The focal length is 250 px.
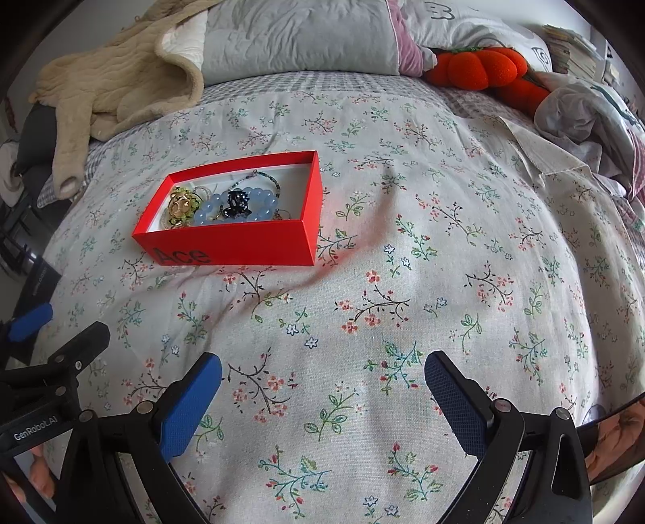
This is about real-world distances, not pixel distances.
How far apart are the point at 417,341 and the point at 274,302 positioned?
11.2cm

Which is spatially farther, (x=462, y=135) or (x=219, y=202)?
(x=462, y=135)

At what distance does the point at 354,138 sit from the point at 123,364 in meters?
0.421

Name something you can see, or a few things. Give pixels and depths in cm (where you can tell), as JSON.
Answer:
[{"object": "black hair clip", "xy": [238, 200], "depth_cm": 19.0}, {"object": "blue bead bracelet", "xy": [262, 199]}, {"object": "thin dark beaded chain", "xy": [262, 173]}, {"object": "red box", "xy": [238, 244], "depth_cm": 19.0}]

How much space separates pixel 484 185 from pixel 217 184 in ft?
1.060

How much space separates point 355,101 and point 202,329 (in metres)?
0.417

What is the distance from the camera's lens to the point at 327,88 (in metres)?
0.381

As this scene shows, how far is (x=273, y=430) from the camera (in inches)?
5.61

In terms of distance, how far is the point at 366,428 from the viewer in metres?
0.145

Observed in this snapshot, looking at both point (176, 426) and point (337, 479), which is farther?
point (337, 479)

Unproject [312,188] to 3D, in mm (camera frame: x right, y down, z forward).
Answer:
(-9, -76, 190)

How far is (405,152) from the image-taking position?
317mm

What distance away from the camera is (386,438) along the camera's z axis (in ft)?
0.457

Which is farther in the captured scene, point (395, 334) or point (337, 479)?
point (395, 334)

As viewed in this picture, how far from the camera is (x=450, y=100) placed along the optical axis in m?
0.455

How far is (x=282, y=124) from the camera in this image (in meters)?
0.357

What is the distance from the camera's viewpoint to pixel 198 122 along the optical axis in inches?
14.58

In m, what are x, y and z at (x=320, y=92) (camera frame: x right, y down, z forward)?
(-0.006, -0.351, 0.356)
